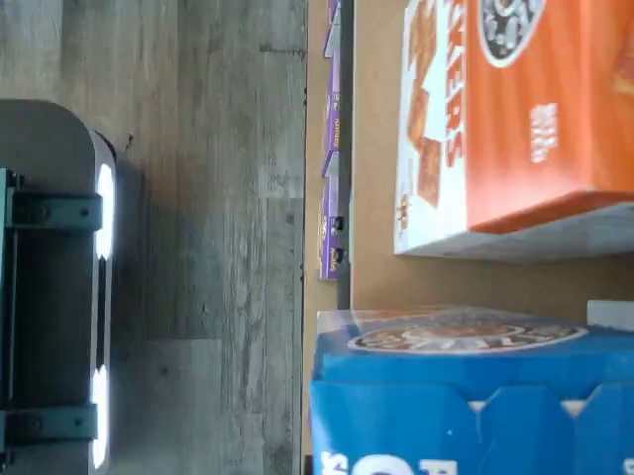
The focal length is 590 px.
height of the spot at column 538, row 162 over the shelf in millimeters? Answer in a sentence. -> Measured up from the shelf, the spot at column 538, row 162 is at 185 millimetres.
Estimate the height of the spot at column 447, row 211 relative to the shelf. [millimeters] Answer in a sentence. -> Measured up from the shelf, the spot at column 447, row 211 is at 104 millimetres.
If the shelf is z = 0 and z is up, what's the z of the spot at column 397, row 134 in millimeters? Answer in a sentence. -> The spot at column 397, row 134 is 0 millimetres above the shelf.
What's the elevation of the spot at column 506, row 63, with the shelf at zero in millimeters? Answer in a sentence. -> The spot at column 506, row 63 is 166 millimetres above the shelf.
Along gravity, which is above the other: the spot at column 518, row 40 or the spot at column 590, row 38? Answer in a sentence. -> Of the spot at column 518, row 40 and the spot at column 590, row 38, the spot at column 590, row 38 is higher.
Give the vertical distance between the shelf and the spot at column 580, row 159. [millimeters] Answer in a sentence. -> Measured up from the shelf, the spot at column 580, row 159 is at 204 millimetres.
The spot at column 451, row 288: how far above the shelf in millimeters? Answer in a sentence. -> Relative to the shelf, the height of the spot at column 451, row 288 is 0 millimetres.
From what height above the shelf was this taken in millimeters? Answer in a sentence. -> The camera is 323 millimetres above the shelf.
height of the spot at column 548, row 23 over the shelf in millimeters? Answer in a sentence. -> Relative to the shelf, the height of the spot at column 548, row 23 is 191 millimetres.
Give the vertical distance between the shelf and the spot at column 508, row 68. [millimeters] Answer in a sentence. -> Relative to the shelf, the height of the spot at column 508, row 68 is 167 millimetres.
